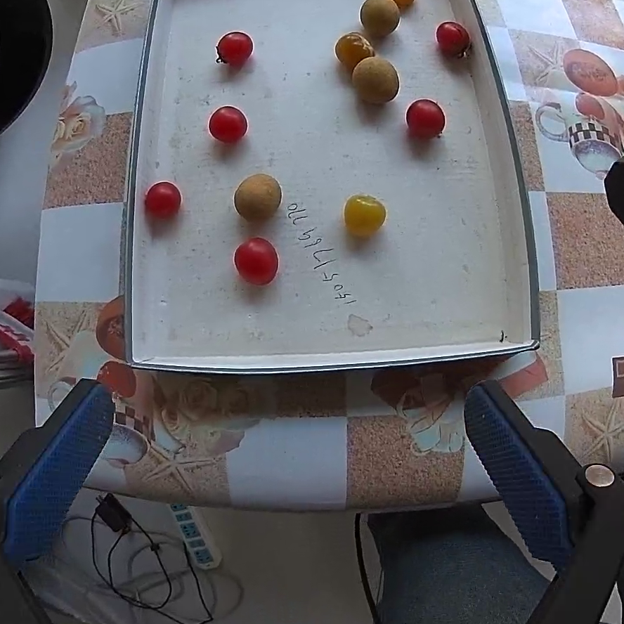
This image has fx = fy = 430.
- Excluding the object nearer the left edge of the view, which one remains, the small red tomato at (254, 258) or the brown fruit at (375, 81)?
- The brown fruit.
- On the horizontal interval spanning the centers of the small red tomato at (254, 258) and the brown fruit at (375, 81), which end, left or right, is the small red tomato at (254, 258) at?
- Left.
